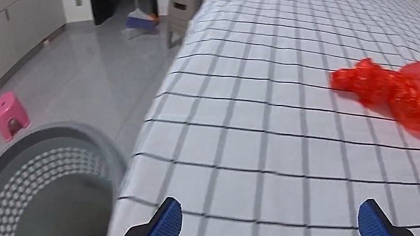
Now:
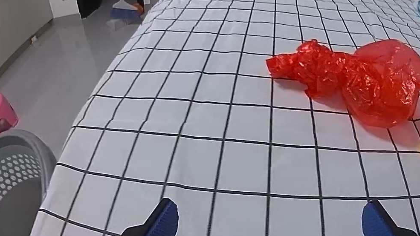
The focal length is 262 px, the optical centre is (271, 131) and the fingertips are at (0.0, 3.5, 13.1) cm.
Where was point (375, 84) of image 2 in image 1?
[419, 96]
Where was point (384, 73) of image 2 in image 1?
out of view
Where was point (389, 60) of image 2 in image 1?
out of view
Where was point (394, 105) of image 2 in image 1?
out of view
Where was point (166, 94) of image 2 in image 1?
[241, 96]
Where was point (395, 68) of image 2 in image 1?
out of view
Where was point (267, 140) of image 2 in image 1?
[337, 138]
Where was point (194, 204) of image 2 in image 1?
[290, 188]
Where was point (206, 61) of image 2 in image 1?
[270, 71]
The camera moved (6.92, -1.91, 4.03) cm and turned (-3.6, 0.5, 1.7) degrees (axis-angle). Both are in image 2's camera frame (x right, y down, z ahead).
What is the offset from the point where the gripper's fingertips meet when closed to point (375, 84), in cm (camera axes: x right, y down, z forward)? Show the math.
Match in image 1: (419, 96)
Lens distortion: too large to triangulate
Depth by eye ≈ 21.7 cm
Right of the camera ≈ 9.3 cm
Down from the camera ≈ -4.2 cm
From the fingertips = (right, down, depth) - fingertips = (9.3, -4.2, 21.7) - (0.0, 3.5, 13.1) = (9.3, -7.7, 8.6) cm
Between the fingers? no
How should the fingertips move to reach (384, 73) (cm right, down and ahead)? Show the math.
Match in image 1: out of view, so can't triangulate
Depth by eye ≈ 21.8 cm
Right of the camera ≈ 10.3 cm
Down from the camera ≈ -5.3 cm
From the fingertips = (right, down, depth) - fingertips = (10.3, -5.3, 21.8) - (0.0, 3.5, 13.1) = (10.3, -8.8, 8.7) cm
Between the fingers? no
